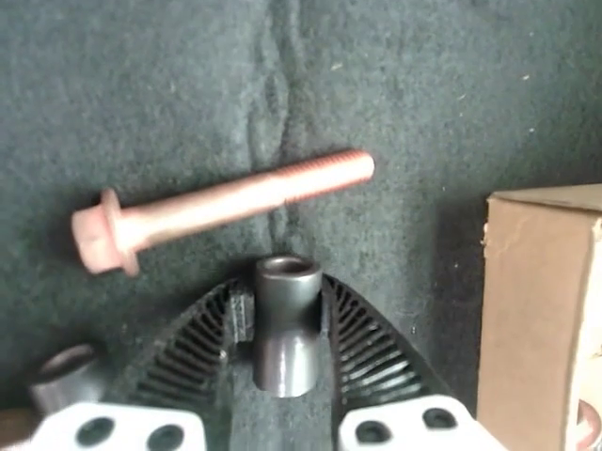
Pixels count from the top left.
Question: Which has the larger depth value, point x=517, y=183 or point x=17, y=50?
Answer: point x=517, y=183

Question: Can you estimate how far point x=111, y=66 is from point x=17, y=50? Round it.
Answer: 2 centimetres

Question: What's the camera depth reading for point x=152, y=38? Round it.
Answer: 10 centimetres

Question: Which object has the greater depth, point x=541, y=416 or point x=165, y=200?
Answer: point x=541, y=416

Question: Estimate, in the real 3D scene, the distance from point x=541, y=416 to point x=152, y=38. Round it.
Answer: 15 centimetres

